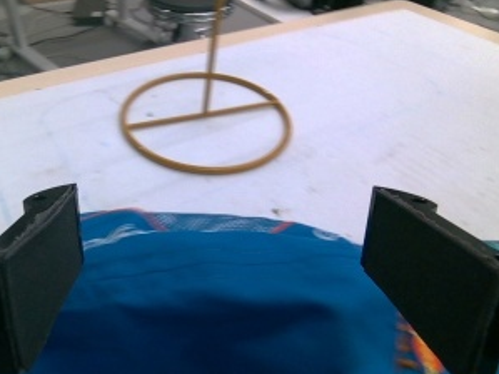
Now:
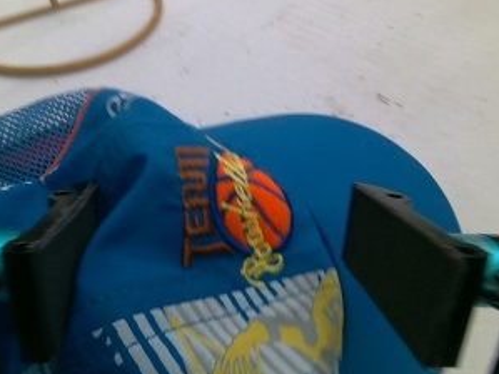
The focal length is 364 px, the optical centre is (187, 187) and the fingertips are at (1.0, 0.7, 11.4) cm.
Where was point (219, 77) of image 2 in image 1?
[341, 201]
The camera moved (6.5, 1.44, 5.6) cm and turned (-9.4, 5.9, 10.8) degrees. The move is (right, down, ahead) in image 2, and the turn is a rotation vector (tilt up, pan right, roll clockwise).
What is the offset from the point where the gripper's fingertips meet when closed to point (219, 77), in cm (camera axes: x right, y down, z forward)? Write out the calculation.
Match in image 1: (341, 201)
Lens distortion: small
With the camera's turn undone = (341, 201) rotated by (9.4, -5.9, -10.8) degrees = (295, 117)
Disparity in x = 295 - 219 = 76 px
Pixels from centre = 295 - 187 = 108 px
Depth = (focal length * move right - pixels from centre * move ahead) / disparity = (364 * 6.5 - 108 * 5.6) / 76 = (2366 - 604.8) / 76 = 1761.2 / 76 = 23.2 cm
Right of the camera = (x - centre x) * depth / focal length = (219 - 187) * 23.2 / 364 = 2.0 cm
Down from the camera = (y - centre y) * depth / focal length = (77 - 187) * 23.2 / 364 = -7.0 cm
Offset = (right, down, depth) - fingertips = (2.0, -7.0, 23.2) - (1.0, 0.7, 11.4) = (1.0, -7.7, 11.8) cm
If I closed now, would that point be between the fingertips? no
